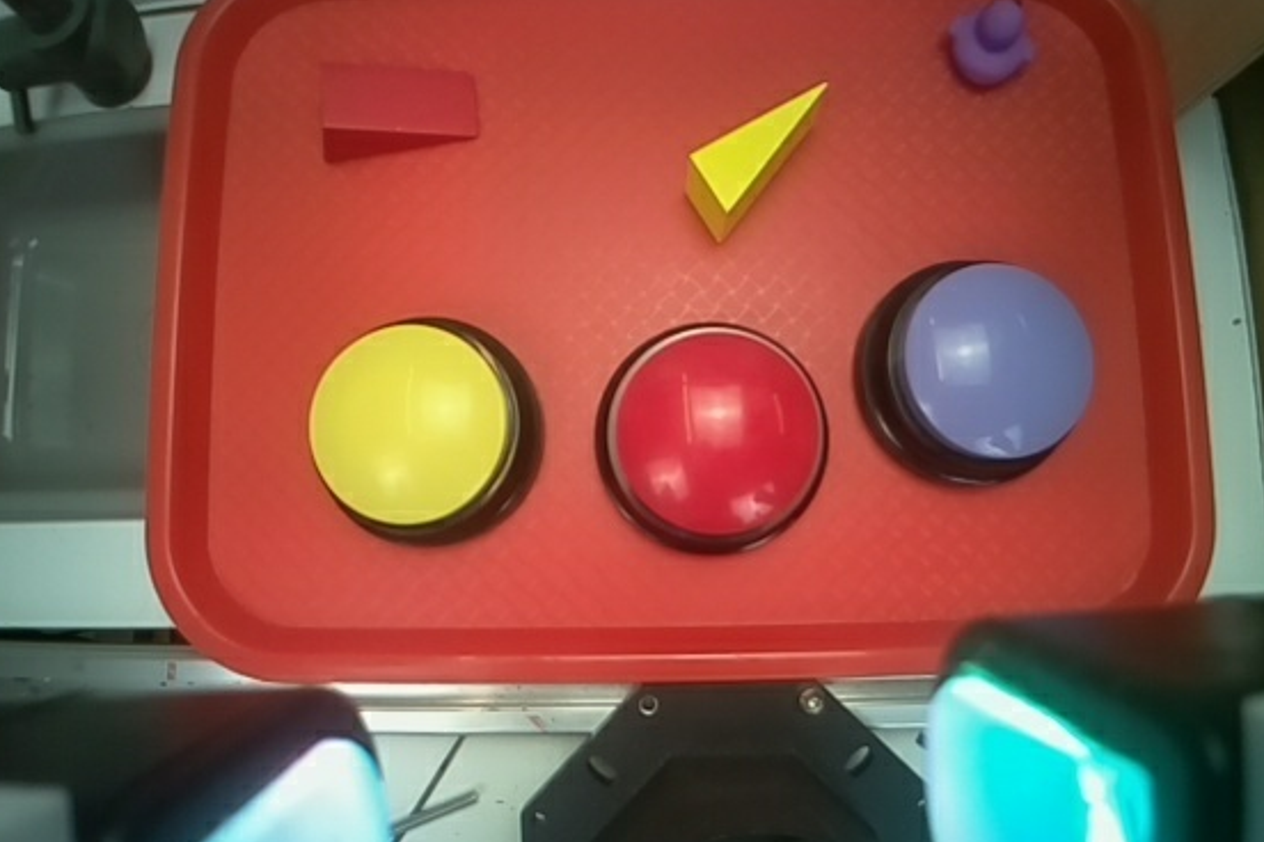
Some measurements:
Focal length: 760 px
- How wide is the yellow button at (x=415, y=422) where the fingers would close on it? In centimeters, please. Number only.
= 7.1
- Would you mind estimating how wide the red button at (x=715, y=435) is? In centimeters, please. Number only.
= 7.9
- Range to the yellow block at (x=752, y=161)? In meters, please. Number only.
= 0.271
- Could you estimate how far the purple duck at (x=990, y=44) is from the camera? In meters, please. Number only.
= 0.290
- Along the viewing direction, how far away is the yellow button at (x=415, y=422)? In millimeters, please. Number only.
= 259
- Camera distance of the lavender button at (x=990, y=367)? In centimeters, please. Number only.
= 25.9
